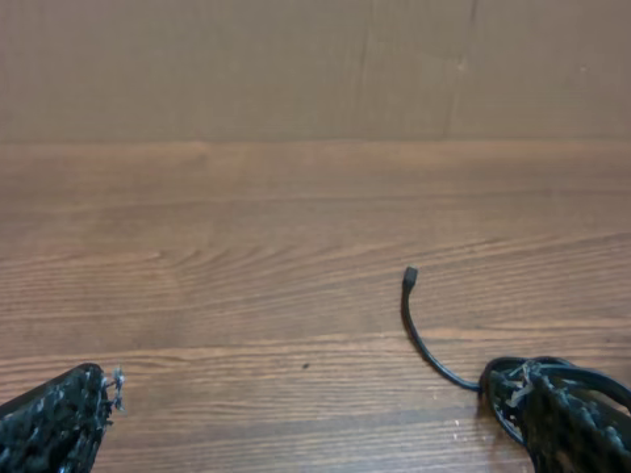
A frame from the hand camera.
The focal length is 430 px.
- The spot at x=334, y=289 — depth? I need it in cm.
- I'd estimate 39.9 centimetres.
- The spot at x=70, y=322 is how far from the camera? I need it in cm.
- Its depth is about 35.4 centimetres.
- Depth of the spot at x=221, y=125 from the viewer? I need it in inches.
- About 24.4 inches from the camera.
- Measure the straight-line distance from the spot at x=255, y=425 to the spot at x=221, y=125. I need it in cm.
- ~44.8 centimetres
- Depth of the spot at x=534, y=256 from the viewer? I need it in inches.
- Roughly 17.8 inches from the viewpoint.
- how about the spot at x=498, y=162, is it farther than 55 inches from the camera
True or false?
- false
